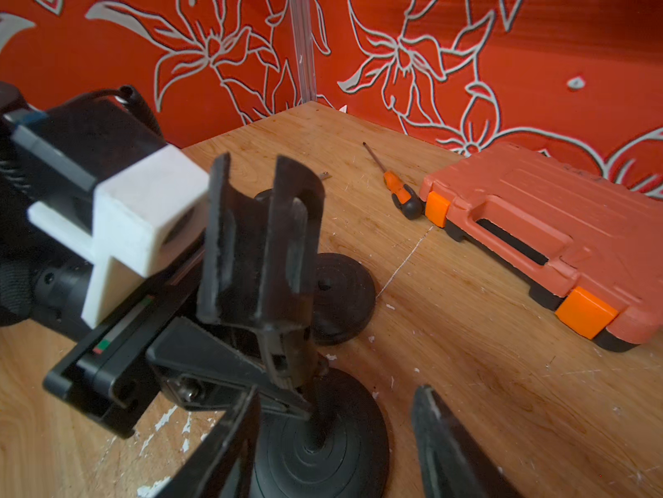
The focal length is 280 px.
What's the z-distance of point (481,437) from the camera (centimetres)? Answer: approx. 22.5 centimetres
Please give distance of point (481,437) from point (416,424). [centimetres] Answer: approx. 18.3 centimetres
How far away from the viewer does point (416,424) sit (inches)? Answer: approx. 3.7 inches
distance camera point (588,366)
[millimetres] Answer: approx. 255 millimetres
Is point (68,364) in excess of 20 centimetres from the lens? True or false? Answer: false
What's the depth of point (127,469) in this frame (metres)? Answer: approx. 0.229 metres
